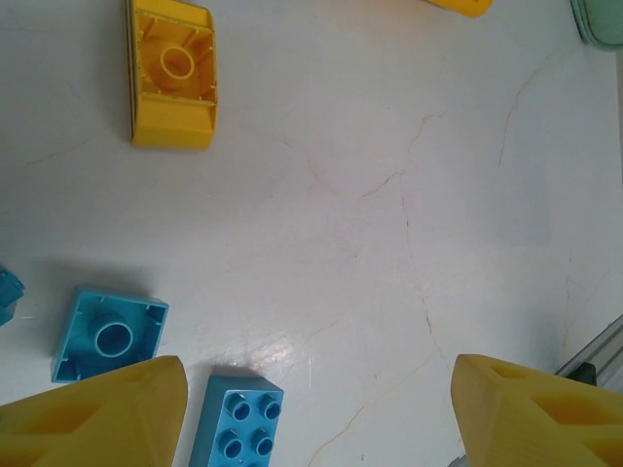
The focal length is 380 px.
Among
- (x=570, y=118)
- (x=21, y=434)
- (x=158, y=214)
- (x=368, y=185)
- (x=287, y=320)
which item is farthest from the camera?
(x=570, y=118)

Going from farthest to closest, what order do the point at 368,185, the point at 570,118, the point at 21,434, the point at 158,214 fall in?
the point at 570,118, the point at 368,185, the point at 158,214, the point at 21,434

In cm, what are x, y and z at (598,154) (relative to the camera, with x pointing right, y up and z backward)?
(35.3, 9.7, -46.7)

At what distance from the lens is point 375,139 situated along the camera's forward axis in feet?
0.80

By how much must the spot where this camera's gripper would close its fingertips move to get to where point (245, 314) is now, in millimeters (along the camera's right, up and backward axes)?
(-35, -6, -99)

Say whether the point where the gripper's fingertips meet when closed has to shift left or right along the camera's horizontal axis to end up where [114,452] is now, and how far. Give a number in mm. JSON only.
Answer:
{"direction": "left", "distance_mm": 35}

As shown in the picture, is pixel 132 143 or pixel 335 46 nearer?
pixel 132 143

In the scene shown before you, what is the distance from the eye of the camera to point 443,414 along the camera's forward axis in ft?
0.95

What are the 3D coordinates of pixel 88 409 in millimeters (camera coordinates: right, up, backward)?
(-42, -33, -71)

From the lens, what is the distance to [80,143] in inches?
5.91

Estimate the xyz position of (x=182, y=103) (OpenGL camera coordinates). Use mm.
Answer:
(-52, 52, -152)

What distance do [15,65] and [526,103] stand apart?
38.8 centimetres

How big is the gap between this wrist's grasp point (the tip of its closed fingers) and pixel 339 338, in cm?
13.8

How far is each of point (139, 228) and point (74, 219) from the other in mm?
24

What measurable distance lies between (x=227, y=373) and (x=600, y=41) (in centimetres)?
51.5

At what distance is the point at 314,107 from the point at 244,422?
16.6 cm

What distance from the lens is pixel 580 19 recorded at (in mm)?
418

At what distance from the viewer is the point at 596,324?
466mm

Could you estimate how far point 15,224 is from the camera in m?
0.14

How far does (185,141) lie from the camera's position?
163 mm

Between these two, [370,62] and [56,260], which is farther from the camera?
[370,62]

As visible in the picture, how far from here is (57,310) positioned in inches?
5.75

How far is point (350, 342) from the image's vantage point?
23.4cm

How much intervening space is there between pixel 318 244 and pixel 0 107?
0.15 meters

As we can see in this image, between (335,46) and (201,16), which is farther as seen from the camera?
(335,46)

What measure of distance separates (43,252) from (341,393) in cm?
17.2

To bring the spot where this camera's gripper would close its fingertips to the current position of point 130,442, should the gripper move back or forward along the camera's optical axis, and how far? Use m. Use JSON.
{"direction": "back", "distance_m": 0.025}
